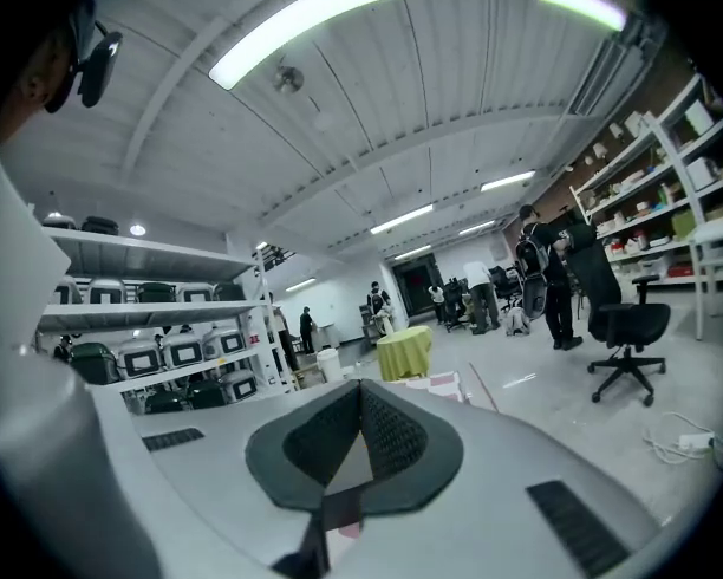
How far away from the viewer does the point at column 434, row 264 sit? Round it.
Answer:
5.0 meters.
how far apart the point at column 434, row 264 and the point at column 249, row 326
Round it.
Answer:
4.8 meters.
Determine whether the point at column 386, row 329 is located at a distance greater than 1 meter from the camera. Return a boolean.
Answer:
True
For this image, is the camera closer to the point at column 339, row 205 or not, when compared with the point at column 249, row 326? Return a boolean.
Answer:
False
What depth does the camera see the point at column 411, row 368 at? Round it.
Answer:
1.6 meters.
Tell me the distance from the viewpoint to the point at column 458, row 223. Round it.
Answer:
4.7 meters.
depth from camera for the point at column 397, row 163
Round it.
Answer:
2.3 meters.
